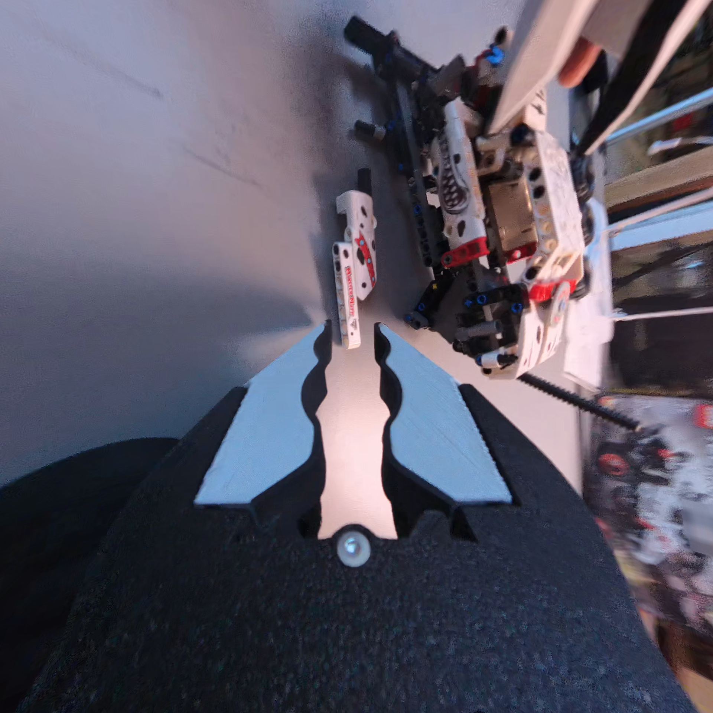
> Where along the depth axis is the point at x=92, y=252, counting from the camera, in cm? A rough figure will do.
The point at x=92, y=252 sits about 10 cm away.
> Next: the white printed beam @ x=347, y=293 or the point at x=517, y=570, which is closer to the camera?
Going with the point at x=517, y=570.
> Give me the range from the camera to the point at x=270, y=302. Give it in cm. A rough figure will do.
Depth: 14 cm.
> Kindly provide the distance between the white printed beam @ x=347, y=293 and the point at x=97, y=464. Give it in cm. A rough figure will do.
approx 12 cm
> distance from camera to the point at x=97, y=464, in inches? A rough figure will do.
It's about 4 in away.
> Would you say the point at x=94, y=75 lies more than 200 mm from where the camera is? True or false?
false
